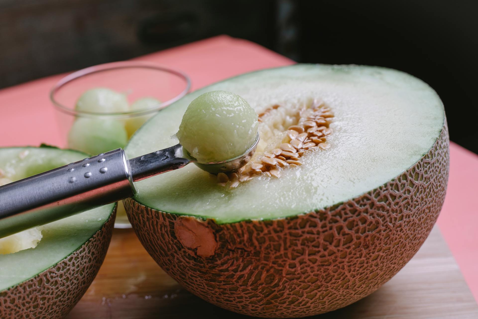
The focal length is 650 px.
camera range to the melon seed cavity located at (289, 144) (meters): 0.255
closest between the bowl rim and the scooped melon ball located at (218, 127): scooped melon ball
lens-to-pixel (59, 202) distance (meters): 0.232
